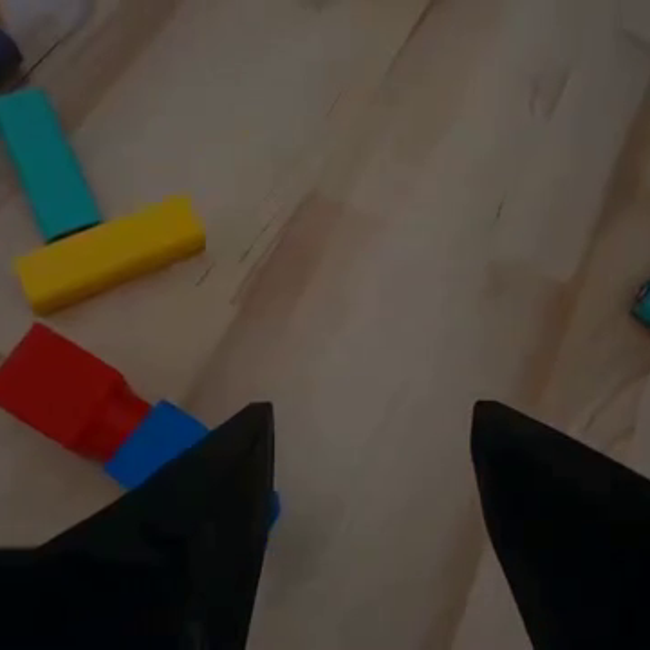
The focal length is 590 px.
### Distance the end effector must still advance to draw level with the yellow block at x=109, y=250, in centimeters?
14.1 cm.

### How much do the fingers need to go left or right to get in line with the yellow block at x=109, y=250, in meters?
0.100 m to the left.

